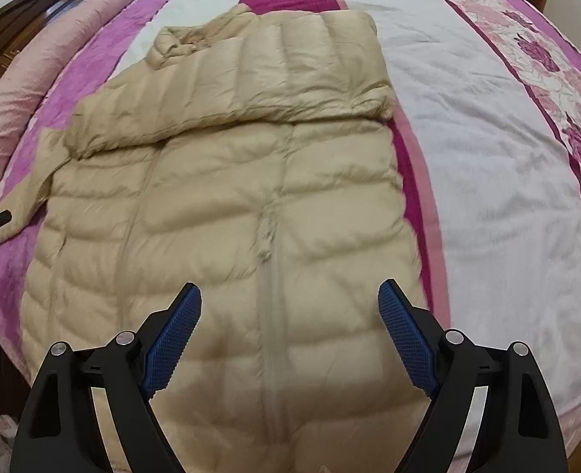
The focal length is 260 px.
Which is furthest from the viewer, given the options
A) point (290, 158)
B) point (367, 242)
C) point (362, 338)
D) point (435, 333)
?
point (290, 158)

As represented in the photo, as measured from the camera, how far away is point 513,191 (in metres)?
0.156

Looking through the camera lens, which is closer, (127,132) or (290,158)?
(290,158)

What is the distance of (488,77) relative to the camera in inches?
7.53

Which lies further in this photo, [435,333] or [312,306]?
[312,306]

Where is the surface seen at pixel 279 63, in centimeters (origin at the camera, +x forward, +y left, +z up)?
(19.8, 1.0, 15.5)

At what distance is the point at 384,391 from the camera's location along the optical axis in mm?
109

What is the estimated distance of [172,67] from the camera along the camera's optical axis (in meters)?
0.251

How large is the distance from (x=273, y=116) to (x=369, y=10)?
0.921 feet

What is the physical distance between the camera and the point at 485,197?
0.528 feet

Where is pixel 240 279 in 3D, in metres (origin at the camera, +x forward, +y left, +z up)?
(0.154, 0.030, -0.026)

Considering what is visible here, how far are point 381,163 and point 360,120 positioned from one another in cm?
4.3

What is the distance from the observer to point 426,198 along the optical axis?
0.567 ft

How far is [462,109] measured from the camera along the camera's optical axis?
0.609ft

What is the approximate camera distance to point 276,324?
0.140 metres

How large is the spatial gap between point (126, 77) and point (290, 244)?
385 mm

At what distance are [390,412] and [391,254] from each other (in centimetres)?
8.9

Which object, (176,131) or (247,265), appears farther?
(176,131)

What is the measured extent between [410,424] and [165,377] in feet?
0.379

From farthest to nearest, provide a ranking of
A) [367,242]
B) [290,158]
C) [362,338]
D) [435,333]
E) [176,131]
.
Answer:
[176,131]
[290,158]
[367,242]
[362,338]
[435,333]

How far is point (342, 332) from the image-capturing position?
5.12 inches

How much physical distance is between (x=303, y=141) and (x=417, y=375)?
0.168m

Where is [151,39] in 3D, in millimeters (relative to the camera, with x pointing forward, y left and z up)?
(372, 296, 407)
